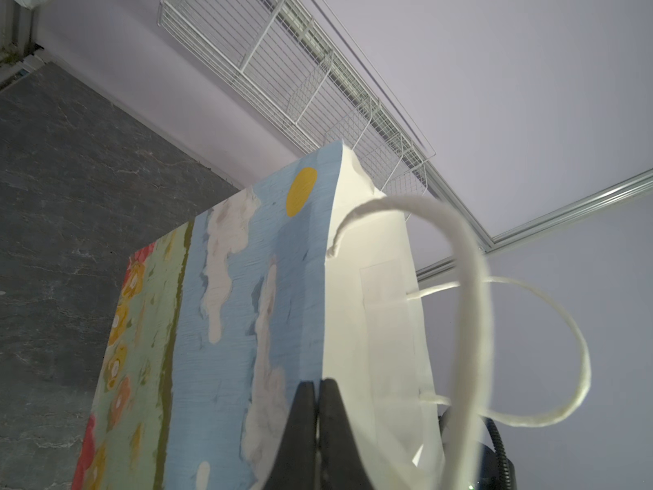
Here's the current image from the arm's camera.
Measure how far the surface at column 270, row 36 and the surface at column 14, row 323 are from each other. Report lengths in mm.
=> 575
Measure how far the surface at column 398, row 128 and the surface at column 586, row 56 are from each other. Report lengths in mm.
=> 345
Measure how far the surface at column 530, row 451 and the surface at column 199, row 20 are from each other. Report lengths in mm.
=> 1132
How far away does the surface at column 530, row 451 sit from the point where this was shot in mm?
=> 696
How far from the camera would you say the surface at column 401, row 31 is in mm?
=> 503
Which one is less deep in the scene, the surface at column 14, row 323 or the surface at column 270, row 36?
=> surface at column 14, row 323
the depth at the surface at column 199, row 20 in mm?
=> 486
Give me the depth of the surface at column 586, row 56. Report lengths in mm.
=> 537
